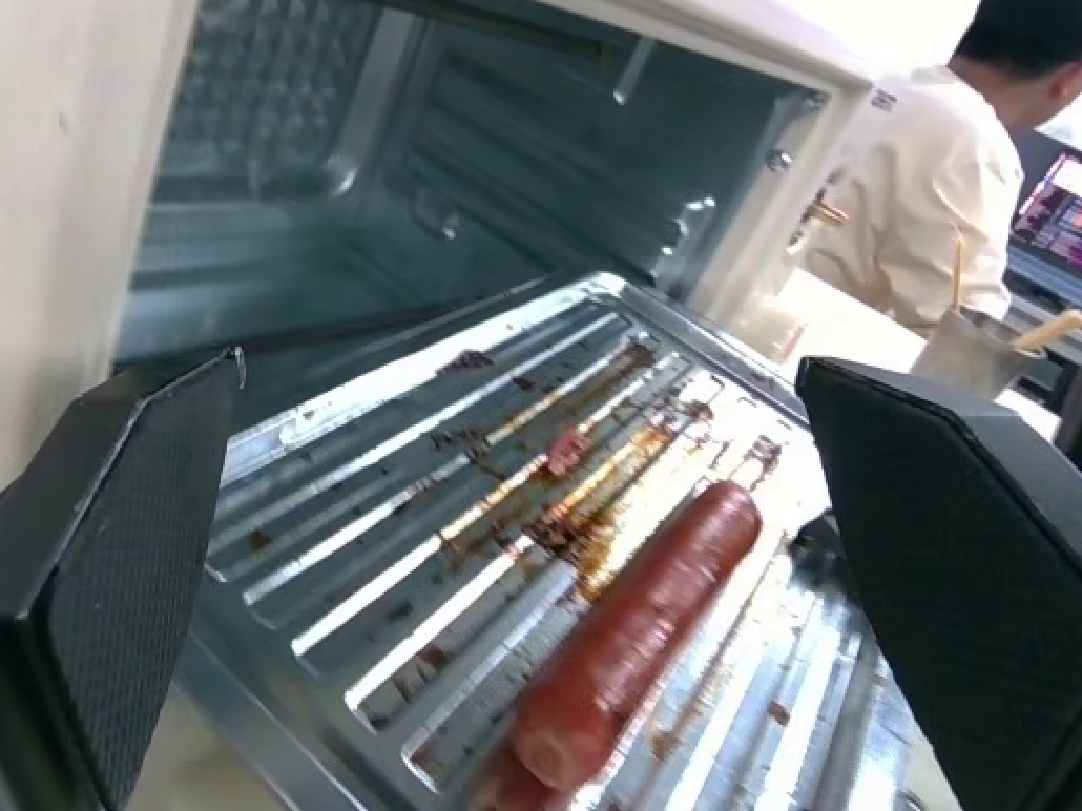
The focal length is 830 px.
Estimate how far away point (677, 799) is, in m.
0.177
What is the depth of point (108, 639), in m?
0.066
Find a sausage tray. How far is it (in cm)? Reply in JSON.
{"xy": [404, 559], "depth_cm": 21.0}
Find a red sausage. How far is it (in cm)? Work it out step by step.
Pixel: (580, 700)
Edge pixels: (598, 603), (671, 656)
Apparent size = √((671 − 598)² + (656 − 603)²) = 90 px
Real size ≈ 1.8 cm
Distance = focal length × real size ÷ apparent size = 830 × 1.8 ÷ 90 = 16.6 cm
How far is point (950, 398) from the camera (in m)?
0.083
